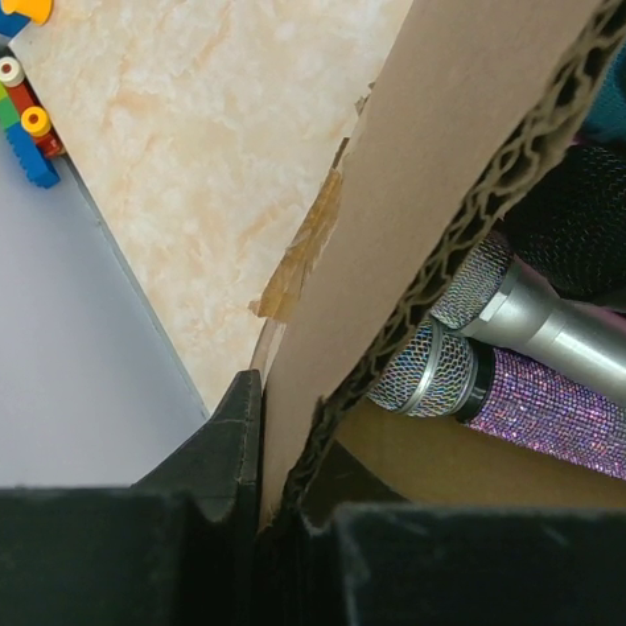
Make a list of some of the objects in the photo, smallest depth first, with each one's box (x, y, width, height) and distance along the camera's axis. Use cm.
1. colorful toy block: [21, 106, 31, 33], 57.7 cm
2. colorful toy block: [5, 123, 54, 66], 58.3 cm
3. colorful toy block: [34, 133, 31, 25], 58.4 cm
4. colorful toy block: [5, 83, 33, 31], 58.5 cm

